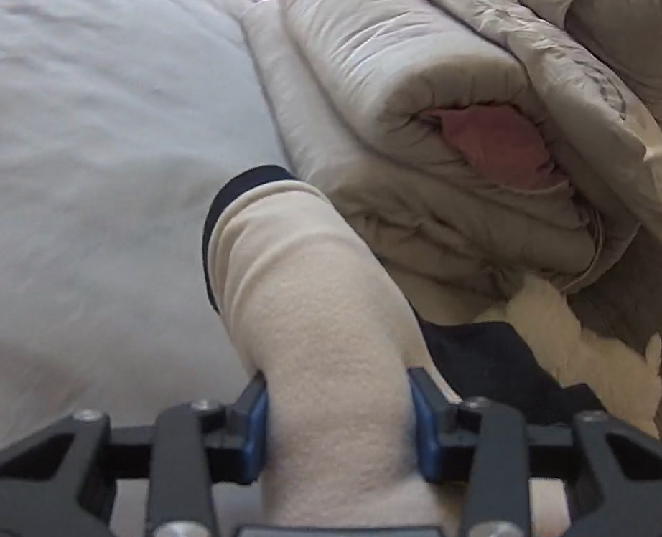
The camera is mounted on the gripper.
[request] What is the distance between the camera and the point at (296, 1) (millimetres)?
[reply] It's roughly 691 millimetres from the lens.
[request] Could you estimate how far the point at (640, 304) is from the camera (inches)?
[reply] 28.7 inches, roughly.
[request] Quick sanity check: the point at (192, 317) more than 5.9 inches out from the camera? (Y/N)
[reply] Y
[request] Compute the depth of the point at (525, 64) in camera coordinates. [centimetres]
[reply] Roughly 48.6 centimetres.
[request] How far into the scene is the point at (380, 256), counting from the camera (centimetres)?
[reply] 54.9 centimetres or so.
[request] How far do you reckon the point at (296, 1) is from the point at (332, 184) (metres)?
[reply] About 0.346 metres apart.
